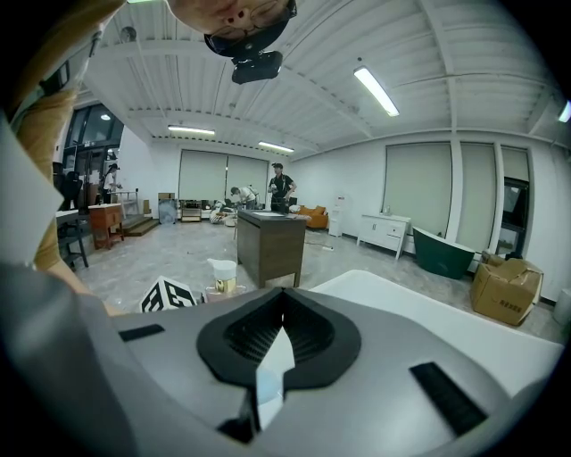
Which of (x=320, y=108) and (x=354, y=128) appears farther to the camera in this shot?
(x=354, y=128)

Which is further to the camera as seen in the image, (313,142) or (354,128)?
(313,142)

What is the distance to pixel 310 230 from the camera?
3.98 meters

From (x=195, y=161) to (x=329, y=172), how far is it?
14.777ft

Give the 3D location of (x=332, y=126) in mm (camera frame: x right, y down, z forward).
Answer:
(1121, -2334, 2725)

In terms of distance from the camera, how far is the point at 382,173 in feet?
8.80

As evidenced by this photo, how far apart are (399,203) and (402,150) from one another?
1.24m

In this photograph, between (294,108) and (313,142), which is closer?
(294,108)

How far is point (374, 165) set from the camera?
9.233 feet

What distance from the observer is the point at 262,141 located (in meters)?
3.26

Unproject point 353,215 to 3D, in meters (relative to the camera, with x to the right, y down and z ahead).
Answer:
(1.819, -0.205, 3.363)

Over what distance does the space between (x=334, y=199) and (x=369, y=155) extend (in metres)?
1.57

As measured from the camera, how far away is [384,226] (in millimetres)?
2308

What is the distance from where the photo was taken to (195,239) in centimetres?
242.1

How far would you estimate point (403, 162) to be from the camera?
2.27 metres

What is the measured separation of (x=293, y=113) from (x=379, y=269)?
3.36 metres

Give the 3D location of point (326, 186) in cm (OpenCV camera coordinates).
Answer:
(130.1, -114.5, 405.9)

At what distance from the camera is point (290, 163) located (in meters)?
5.50

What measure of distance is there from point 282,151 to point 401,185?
4.16 meters

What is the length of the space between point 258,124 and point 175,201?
3338 millimetres

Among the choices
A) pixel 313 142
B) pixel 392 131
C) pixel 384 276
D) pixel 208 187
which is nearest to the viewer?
pixel 384 276

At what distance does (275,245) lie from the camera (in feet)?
3.60

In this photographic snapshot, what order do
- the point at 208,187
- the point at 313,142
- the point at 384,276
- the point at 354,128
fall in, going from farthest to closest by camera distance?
the point at 208,187 → the point at 313,142 → the point at 354,128 → the point at 384,276
